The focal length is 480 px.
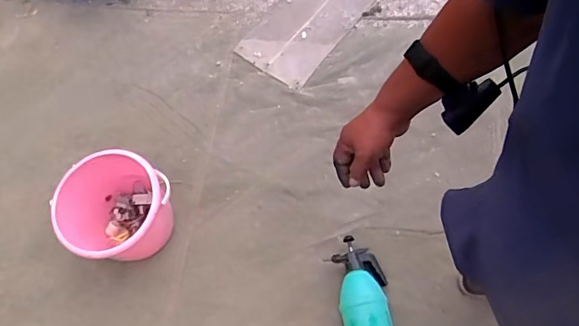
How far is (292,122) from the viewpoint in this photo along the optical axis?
1535 mm

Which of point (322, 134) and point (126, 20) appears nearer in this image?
point (322, 134)

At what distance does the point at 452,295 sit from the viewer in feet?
4.321

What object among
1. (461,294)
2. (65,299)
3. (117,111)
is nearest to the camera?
(461,294)

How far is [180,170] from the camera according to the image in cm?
152.5

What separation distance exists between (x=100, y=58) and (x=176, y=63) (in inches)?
12.52

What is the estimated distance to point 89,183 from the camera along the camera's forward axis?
4.553 ft

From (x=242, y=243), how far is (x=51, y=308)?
616mm

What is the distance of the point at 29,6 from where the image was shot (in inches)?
77.59

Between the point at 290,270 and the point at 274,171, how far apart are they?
0.311m

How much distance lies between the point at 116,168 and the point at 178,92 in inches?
15.16

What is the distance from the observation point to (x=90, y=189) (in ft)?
4.589

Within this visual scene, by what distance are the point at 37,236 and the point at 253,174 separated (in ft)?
2.349

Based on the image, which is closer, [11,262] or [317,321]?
[317,321]

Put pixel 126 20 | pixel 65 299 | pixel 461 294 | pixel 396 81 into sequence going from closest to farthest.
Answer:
1. pixel 396 81
2. pixel 461 294
3. pixel 65 299
4. pixel 126 20

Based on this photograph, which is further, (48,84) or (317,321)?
(48,84)

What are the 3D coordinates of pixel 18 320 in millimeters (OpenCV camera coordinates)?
(-811, 472, 1443)

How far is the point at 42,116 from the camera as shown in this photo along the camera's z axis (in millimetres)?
1693

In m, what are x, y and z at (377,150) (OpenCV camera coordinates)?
(0.114, -0.016, 0.622)

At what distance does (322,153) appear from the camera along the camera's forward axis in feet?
4.833

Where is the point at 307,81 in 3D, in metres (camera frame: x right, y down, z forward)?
(0.059, -0.263, 1.558)

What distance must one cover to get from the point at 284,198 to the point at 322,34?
579 mm

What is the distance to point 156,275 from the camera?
1421mm
